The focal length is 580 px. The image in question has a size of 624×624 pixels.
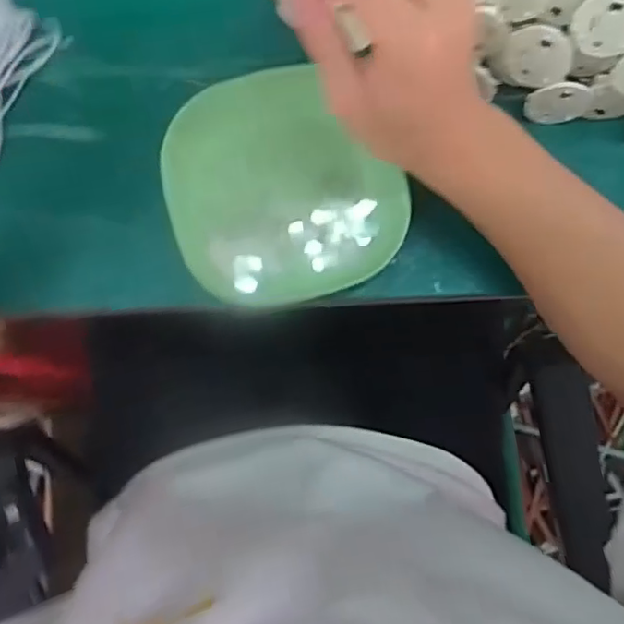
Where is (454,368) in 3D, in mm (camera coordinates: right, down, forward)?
(168, 67, 689)

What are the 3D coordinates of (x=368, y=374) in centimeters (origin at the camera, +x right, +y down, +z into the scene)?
(7.0, 7.7, 72.4)

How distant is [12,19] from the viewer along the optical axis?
0.388 metres

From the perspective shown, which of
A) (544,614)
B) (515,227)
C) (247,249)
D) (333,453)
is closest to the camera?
(544,614)

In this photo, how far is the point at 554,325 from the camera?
14.07 inches

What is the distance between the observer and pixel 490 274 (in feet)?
1.243

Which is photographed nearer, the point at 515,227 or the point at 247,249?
the point at 515,227

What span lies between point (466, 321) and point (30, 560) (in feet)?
1.619

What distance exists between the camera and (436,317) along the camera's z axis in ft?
2.253

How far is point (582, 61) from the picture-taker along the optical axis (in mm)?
372

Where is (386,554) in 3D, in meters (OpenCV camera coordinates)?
(0.046, 0.151, 0.363)

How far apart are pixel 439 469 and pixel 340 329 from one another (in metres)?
0.238

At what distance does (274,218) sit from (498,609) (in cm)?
25.8

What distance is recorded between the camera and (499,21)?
1.161 feet

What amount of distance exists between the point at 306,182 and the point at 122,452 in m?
0.430

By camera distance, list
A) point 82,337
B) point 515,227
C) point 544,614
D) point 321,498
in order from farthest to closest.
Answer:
point 82,337 > point 321,498 > point 515,227 > point 544,614

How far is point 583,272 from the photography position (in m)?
0.334

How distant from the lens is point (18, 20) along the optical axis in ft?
1.278

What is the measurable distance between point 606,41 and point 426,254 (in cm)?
16.2

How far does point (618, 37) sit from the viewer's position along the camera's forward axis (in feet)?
1.114

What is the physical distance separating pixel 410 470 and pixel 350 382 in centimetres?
23.9

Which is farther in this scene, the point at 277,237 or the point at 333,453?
the point at 333,453

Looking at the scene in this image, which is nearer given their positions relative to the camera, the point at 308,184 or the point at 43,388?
the point at 308,184
